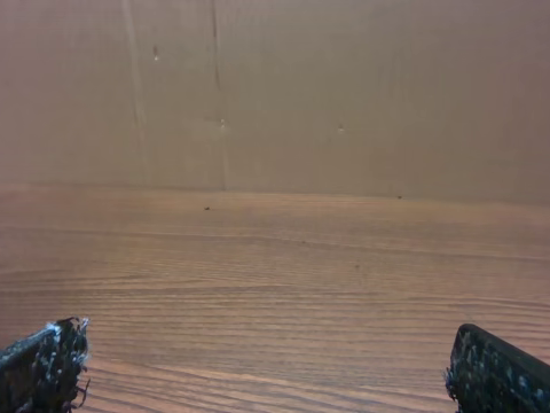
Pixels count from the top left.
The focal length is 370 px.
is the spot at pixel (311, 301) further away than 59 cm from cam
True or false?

False.

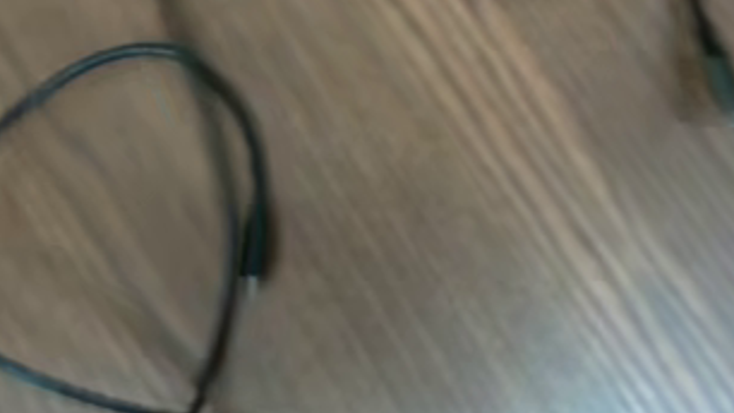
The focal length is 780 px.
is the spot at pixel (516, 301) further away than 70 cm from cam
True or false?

False.

